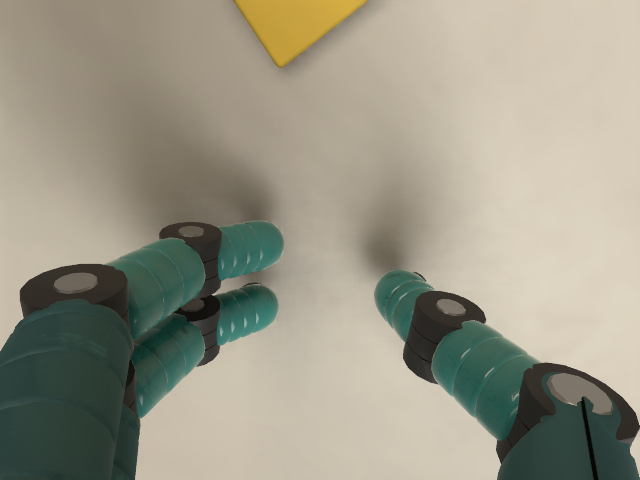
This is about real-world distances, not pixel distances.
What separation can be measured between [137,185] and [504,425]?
0.128m

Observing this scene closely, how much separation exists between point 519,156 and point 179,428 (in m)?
0.179

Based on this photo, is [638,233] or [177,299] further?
[638,233]

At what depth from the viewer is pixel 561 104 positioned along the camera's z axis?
116 mm

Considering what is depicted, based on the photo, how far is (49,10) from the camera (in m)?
0.114

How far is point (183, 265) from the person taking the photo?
92mm

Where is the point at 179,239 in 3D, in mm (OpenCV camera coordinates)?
(-35, 0, 97)

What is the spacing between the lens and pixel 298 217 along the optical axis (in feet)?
0.442

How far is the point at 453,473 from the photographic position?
0.178 m

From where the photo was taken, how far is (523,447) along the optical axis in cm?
6.7

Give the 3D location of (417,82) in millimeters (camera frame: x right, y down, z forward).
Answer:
(29, -47, 116)

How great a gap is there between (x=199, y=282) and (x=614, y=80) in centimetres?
13.1

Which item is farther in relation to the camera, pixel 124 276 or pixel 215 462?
pixel 215 462

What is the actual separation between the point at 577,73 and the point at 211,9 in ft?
0.355

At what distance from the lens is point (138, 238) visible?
0.141m

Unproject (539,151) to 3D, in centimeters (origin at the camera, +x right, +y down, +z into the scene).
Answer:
(6.9, -2.8, 12.2)

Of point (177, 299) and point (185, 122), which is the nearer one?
point (177, 299)

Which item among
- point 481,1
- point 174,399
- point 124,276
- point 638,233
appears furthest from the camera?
point 174,399

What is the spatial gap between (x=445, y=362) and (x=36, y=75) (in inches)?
5.79

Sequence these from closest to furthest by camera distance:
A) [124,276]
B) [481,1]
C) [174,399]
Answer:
1. [124,276]
2. [481,1]
3. [174,399]

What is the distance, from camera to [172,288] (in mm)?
88

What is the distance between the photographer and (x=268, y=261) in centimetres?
11.6

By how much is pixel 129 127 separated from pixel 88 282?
0.072 meters
